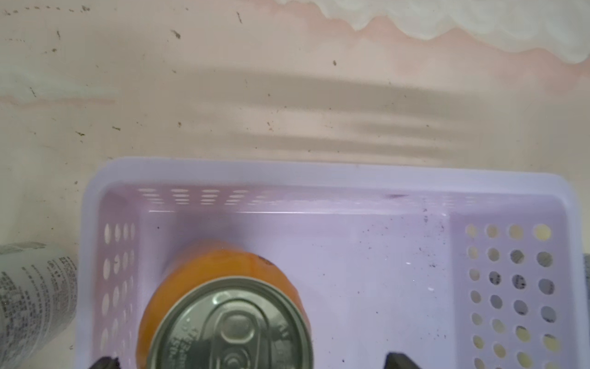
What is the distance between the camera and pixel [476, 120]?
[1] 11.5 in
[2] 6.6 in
1

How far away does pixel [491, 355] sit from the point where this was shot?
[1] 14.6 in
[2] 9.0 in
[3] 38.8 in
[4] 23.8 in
2

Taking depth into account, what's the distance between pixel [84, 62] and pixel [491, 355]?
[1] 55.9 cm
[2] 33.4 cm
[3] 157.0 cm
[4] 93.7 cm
2

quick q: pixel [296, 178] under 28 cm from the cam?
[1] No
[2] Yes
2

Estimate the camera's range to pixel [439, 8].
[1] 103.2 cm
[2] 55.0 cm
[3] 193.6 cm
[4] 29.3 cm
4

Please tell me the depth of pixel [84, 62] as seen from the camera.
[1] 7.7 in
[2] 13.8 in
1

